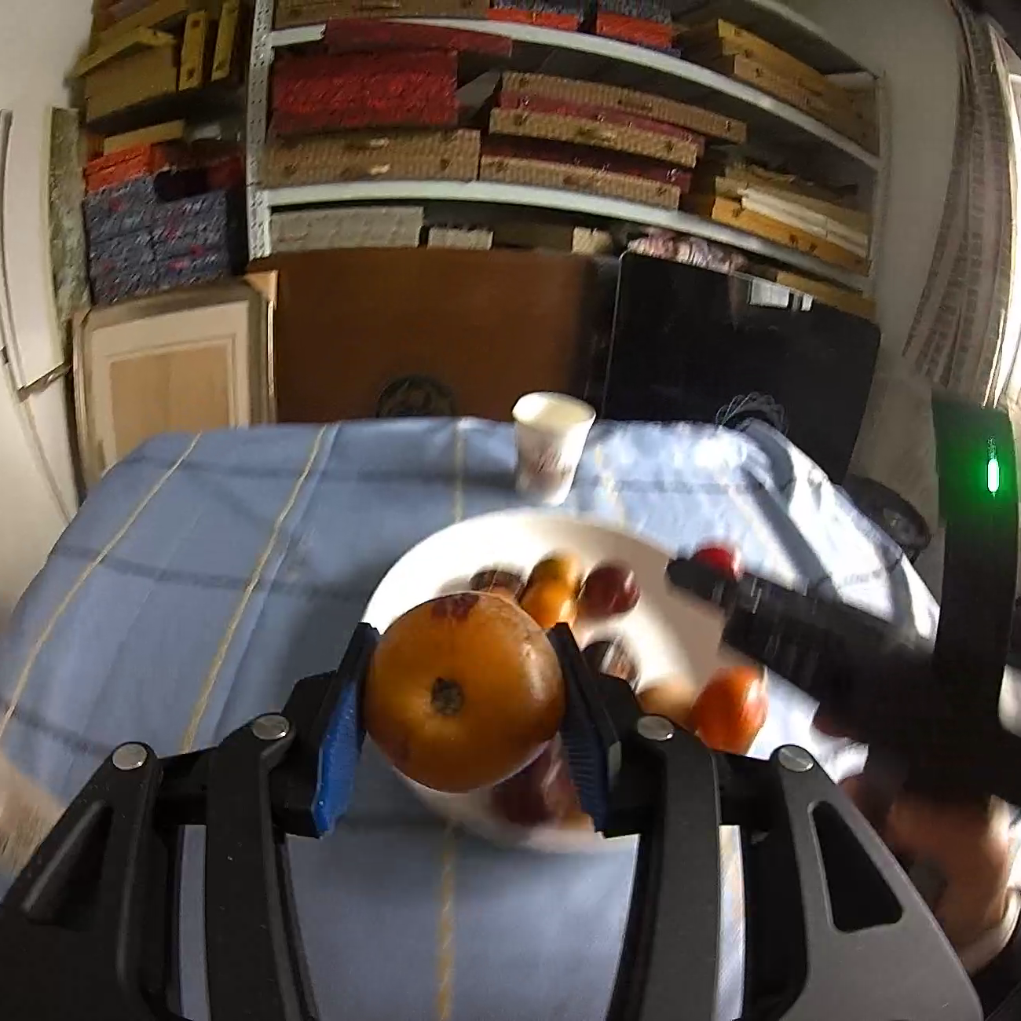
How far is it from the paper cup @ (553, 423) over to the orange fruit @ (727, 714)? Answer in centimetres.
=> 27.8 cm
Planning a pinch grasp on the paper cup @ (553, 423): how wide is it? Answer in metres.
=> 0.063 m
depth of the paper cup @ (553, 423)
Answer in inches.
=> 16.1 in
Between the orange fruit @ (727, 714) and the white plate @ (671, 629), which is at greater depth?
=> The white plate
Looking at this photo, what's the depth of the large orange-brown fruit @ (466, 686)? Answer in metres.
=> 0.090 m
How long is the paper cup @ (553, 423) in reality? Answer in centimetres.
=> 10.5 cm
